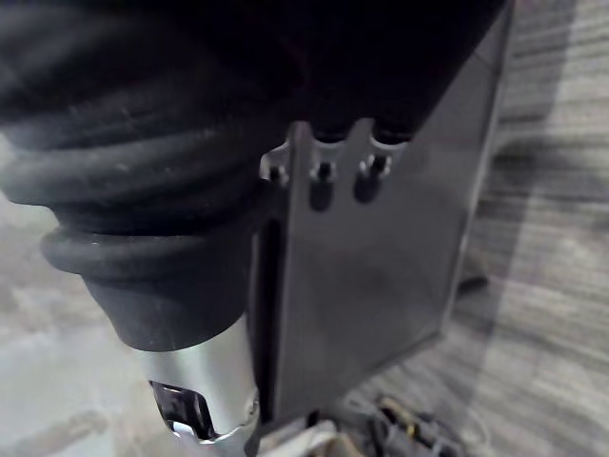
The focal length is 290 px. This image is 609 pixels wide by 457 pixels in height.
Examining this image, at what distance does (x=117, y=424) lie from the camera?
0.609 meters

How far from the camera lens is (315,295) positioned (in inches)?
11.04

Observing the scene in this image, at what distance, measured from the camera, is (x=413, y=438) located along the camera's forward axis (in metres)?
0.678

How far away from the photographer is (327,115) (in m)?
0.080

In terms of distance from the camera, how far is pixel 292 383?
0.294m

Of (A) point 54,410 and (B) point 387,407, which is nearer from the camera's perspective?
(A) point 54,410

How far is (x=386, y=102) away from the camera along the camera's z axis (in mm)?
77

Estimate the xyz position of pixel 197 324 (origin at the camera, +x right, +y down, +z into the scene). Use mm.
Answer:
(-24, 20, 68)

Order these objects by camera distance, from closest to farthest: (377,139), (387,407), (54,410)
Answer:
(377,139) → (54,410) → (387,407)

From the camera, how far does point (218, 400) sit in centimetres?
8.1

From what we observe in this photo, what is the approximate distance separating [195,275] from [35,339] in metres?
0.636

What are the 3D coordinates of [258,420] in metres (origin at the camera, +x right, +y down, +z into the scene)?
(-0.014, 0.065, 0.102)

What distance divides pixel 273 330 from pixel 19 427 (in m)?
0.614

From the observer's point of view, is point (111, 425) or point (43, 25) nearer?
point (43, 25)

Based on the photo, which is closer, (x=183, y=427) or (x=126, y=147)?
(x=126, y=147)

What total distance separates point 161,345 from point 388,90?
8.5cm

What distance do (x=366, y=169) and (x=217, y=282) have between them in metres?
0.130

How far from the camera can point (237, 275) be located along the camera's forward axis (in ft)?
0.237

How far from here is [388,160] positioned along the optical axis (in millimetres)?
153

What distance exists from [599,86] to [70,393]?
3.360ft

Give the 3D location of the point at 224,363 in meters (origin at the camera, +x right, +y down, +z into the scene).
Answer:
(-0.020, 0.034, 0.077)

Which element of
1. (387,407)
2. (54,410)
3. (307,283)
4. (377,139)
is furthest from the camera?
(387,407)
